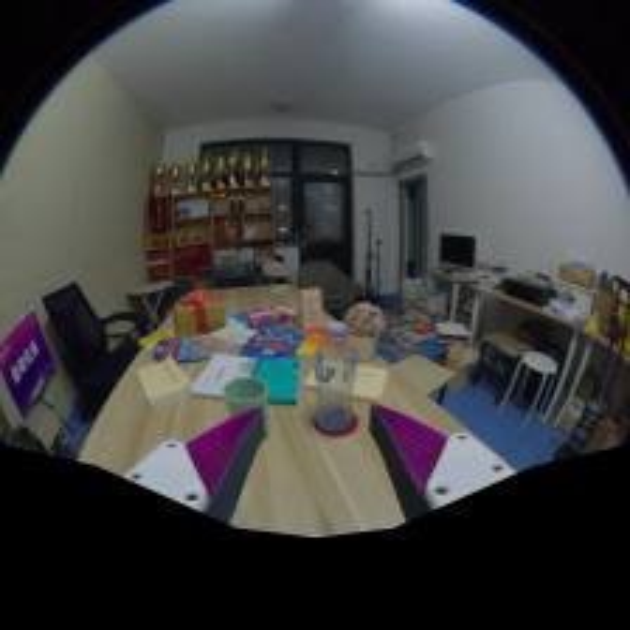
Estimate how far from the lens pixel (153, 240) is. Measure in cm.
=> About 270.5 cm from the camera.
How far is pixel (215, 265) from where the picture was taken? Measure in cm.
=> Around 299.0 cm.
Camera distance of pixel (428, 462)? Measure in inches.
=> The depth is 3.1 in.
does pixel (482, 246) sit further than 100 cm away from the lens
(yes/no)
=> Yes.
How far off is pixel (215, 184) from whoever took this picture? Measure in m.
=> The camera is 2.807 m from pixel (215, 184).
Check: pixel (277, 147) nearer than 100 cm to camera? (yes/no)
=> No.
